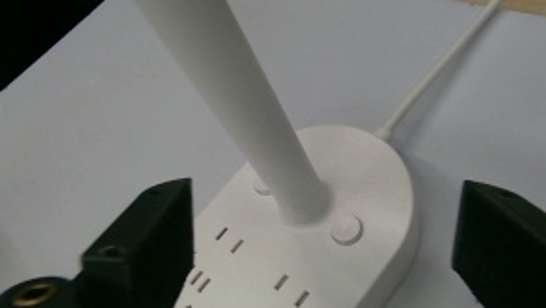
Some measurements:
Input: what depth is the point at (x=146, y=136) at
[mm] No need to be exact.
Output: 332
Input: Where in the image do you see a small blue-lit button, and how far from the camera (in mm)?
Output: Not in view
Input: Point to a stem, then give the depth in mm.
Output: (x=212, y=59), 124 millimetres
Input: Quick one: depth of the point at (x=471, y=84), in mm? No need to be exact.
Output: 246
